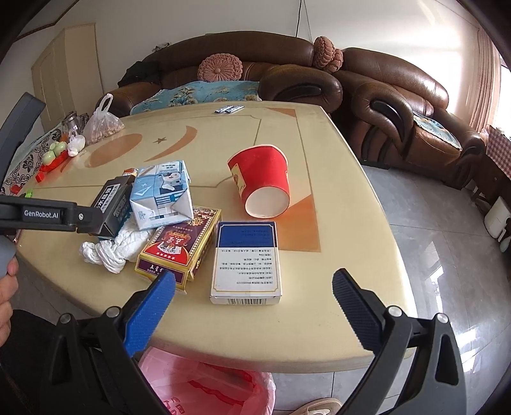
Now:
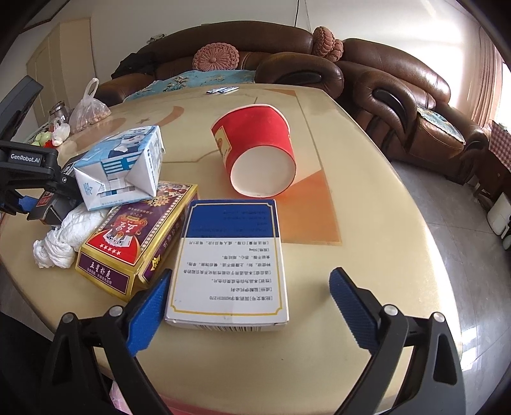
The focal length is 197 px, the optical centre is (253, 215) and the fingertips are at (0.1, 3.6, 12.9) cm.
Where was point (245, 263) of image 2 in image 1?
[256, 263]
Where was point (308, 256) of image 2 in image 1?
[295, 258]
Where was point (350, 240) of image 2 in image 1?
[328, 249]
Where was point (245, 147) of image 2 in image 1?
[255, 186]
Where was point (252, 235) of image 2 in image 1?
[260, 246]
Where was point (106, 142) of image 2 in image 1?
[147, 177]
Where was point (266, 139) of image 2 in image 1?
[270, 181]
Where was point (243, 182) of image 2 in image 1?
[253, 208]
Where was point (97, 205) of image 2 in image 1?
[148, 226]
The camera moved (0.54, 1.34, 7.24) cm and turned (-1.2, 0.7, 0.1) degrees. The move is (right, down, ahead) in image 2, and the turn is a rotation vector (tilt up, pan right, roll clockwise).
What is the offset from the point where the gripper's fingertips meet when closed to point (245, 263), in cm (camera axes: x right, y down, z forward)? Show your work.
Match in image 1: (256, 263)
Lens distortion: small
Corrected for the turn = (256, 263) rotated by (1.2, -0.7, -0.1) degrees = (254, 259)
Disparity in x = 254 - 245 = 9 px, too small to triangulate
Estimated depth ≈ 10.2 cm
Right of the camera = (x - centre x) × depth / focal length = (245 - 253) × 10.2 / 197 = -0.4 cm
Down from the camera = (y - centre y) × depth / focal length = (263 - 215) × 10.2 / 197 = 2.5 cm
From the fingertips = (right, down, depth) - fingertips = (-0.4, 2.5, 10.2) - (0.1, 3.6, 12.9) = (-0.5, -1.1, -2.7) cm
Is that point where the fingertips would close? maybe
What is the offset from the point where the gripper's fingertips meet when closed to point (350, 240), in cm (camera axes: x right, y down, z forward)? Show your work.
Match in image 1: (328, 249)
Lens distortion: too large to triangulate
Estimated depth ≈ 13.8 cm
Right of the camera ≈ 7.5 cm
Down from the camera ≈ 1.9 cm
From the fingertips = (right, down, depth) - fingertips = (7.5, 1.9, 13.8) - (0.1, 3.6, 12.9) = (7.4, -1.7, 0.9) cm
Is that point where the fingertips would close? no
